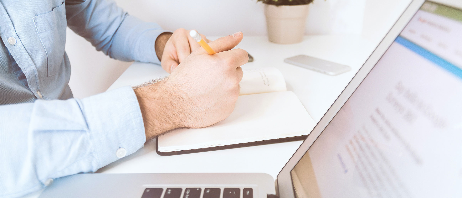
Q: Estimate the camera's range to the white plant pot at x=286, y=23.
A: Roughly 72.0 centimeters.
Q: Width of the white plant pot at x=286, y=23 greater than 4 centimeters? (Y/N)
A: Y.
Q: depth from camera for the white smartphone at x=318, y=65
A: Roughly 58.0 centimeters.
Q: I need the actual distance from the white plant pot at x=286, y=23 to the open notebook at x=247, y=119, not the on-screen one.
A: Roughly 41.5 centimeters.
